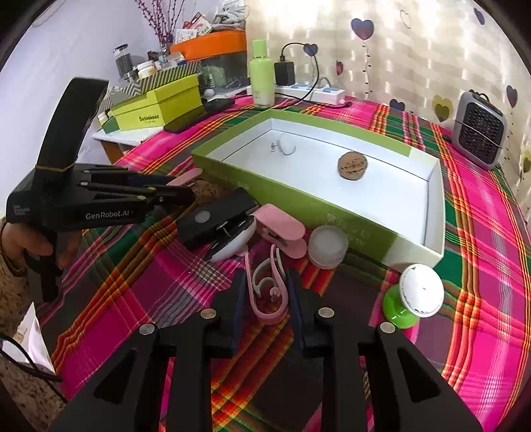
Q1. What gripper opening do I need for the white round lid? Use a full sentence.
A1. The white round lid is approximately 2.7 centimeters in width.

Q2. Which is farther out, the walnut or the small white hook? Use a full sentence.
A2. Measured from the camera, the farther of the walnut and the small white hook is the small white hook.

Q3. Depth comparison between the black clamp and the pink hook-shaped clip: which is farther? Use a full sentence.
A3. Comparing the black clamp with the pink hook-shaped clip, the object at greater depth is the black clamp.

